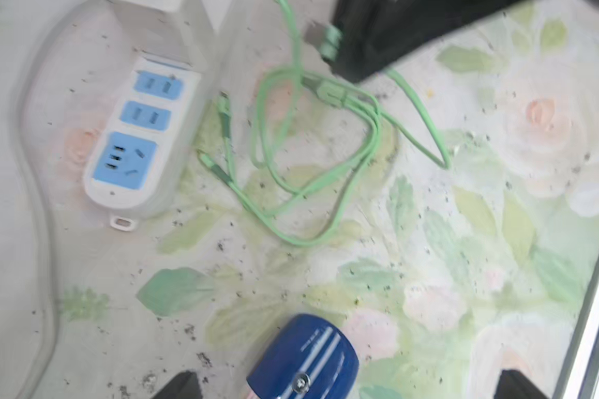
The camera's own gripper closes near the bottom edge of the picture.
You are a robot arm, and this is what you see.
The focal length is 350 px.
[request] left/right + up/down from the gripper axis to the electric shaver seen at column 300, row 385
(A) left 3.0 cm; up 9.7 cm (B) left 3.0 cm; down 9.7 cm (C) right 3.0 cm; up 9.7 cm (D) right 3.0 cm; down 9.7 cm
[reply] B
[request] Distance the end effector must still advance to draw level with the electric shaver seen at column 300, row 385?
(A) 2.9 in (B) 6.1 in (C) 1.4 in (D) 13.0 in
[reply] A
